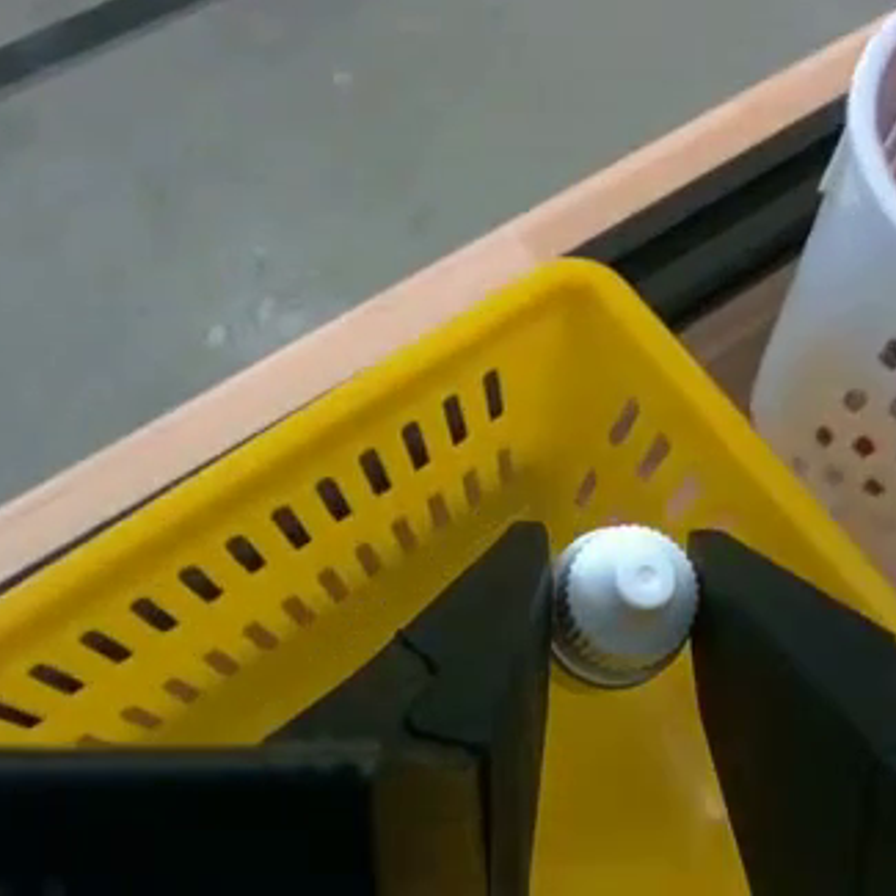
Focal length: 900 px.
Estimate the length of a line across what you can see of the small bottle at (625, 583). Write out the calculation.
Physical size ≈ 1.9 cm
Endpoints: (625, 525), (625, 687)
Size in the image = 687 − 525 = 162 px
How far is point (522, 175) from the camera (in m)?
1.22
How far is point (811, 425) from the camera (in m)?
0.15
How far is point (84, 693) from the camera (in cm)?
12.3
